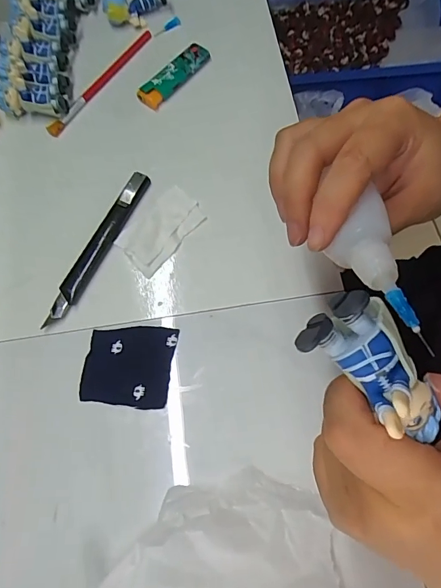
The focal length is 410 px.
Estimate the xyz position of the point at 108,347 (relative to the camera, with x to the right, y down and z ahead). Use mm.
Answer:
(-81, 39, 298)

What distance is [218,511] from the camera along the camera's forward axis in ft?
0.791

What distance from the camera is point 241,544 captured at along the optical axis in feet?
0.753

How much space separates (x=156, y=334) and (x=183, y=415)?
0.061 metres

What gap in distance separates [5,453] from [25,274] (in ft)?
0.430

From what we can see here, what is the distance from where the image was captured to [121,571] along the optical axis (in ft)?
0.715

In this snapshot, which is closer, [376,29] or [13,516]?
[13,516]

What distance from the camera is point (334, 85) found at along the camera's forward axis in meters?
0.765

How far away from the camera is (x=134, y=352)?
29.6 cm

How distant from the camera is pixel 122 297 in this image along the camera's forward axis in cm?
31.4

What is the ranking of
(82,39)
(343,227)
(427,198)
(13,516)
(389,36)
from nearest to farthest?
(343,227)
(427,198)
(13,516)
(82,39)
(389,36)

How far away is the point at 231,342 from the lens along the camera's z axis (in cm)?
29.8

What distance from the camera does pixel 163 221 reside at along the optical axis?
13.05 inches

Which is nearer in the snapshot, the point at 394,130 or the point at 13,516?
the point at 394,130

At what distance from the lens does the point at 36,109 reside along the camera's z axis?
36.3cm

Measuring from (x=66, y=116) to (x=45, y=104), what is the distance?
18 millimetres

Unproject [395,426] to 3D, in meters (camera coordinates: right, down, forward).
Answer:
(0.057, 0.043, 0.133)

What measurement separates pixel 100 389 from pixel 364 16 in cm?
104.4

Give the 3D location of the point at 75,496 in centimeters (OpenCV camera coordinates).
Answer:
(-9.2, 12.9, 26.2)

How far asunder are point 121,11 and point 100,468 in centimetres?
40.2

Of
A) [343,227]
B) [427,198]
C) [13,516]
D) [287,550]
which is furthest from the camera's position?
[13,516]

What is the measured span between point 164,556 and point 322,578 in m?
0.087

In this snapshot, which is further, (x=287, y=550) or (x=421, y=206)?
(x=287, y=550)
